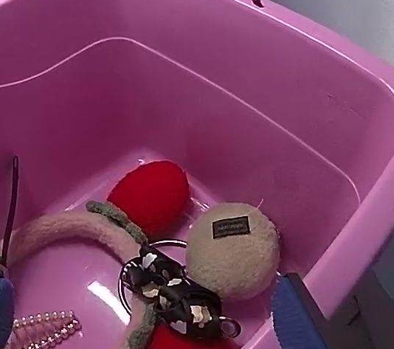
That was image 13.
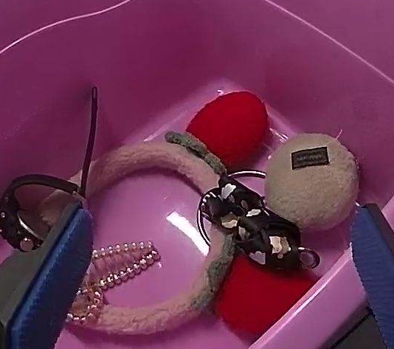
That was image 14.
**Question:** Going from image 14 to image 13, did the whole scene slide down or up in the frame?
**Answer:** down

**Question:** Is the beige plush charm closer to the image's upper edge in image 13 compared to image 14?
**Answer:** no

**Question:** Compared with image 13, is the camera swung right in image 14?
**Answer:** no

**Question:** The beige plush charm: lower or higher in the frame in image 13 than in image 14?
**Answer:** lower

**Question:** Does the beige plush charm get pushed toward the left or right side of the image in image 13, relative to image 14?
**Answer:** left

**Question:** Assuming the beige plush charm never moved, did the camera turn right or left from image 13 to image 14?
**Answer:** left

